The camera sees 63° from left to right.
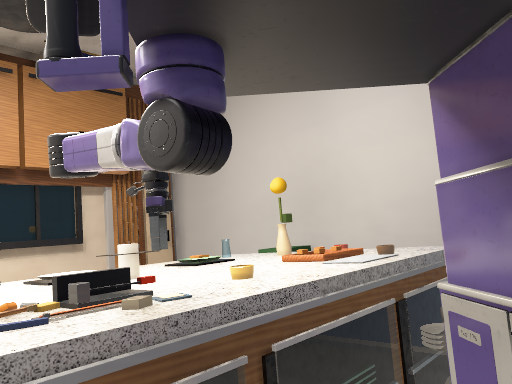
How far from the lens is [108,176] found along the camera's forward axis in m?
4.980

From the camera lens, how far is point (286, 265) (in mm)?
2224

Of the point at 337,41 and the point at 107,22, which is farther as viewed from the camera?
the point at 337,41

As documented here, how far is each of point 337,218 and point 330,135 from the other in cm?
79.6

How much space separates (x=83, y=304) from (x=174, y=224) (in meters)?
4.444

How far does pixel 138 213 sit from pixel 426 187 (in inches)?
132.10

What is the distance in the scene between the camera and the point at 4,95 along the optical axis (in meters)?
4.096

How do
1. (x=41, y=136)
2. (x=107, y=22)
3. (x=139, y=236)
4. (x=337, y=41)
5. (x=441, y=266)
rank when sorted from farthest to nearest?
(x=139, y=236) > (x=41, y=136) > (x=441, y=266) > (x=337, y=41) > (x=107, y=22)

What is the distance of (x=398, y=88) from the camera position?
3.558 m

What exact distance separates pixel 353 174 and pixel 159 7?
134.63 inches

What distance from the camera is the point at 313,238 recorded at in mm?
4117

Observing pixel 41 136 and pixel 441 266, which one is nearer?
pixel 441 266

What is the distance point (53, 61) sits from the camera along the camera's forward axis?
478 mm

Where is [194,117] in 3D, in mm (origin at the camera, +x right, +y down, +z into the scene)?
(-94, -114, 641)

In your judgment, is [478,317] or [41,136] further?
[41,136]

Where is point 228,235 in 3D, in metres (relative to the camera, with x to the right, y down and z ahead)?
(-0.325, 0.514, 4.934)

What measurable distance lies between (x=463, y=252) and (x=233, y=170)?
4.135 m

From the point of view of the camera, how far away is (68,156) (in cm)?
87.7

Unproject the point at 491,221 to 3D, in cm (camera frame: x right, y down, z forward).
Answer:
(41.4, 5.2, 73.5)

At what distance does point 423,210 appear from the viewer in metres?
3.396

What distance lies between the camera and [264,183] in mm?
4566

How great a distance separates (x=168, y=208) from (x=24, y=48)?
4303 millimetres

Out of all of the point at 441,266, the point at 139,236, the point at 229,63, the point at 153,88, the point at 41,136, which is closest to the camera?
the point at 153,88
